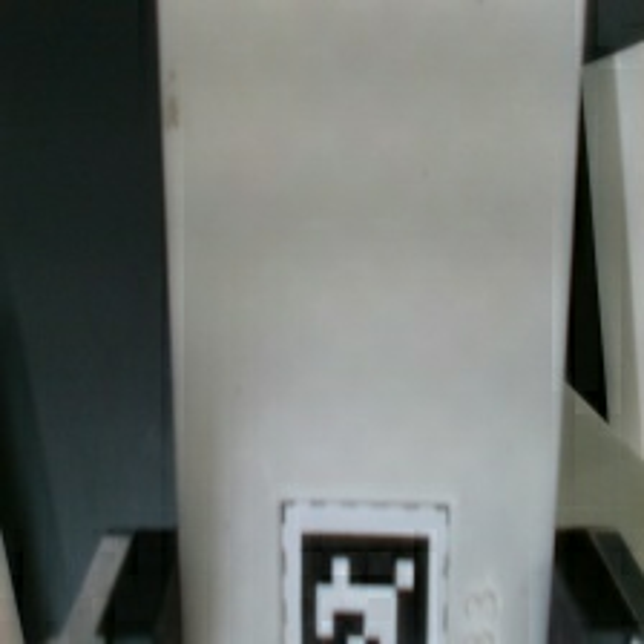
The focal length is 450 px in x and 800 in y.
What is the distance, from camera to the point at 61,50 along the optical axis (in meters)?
0.238

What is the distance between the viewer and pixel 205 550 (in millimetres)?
70

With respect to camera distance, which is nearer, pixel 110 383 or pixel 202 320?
pixel 202 320

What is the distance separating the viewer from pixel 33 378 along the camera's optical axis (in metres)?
0.257

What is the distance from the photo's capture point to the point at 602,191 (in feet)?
0.762

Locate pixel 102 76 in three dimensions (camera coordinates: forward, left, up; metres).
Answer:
(0.239, 0.118, 0.071)

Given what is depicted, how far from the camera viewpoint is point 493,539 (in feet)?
0.227

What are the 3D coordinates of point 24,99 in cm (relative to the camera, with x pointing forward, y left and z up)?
(24.1, 16.0, 6.5)

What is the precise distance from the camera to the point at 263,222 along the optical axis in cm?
6.5

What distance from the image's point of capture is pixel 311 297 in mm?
66

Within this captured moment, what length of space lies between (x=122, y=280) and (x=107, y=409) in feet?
0.142

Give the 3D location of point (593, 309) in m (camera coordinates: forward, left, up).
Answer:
(0.249, -0.146, 0.002)

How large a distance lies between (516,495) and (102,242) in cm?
23.8

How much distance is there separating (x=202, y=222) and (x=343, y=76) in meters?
0.023

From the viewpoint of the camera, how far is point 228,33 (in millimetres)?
62

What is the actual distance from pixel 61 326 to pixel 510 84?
0.258 m

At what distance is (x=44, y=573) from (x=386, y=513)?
10.86 inches

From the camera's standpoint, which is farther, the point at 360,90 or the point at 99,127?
the point at 99,127

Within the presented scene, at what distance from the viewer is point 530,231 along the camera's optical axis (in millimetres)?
64

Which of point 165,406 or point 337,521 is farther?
point 165,406
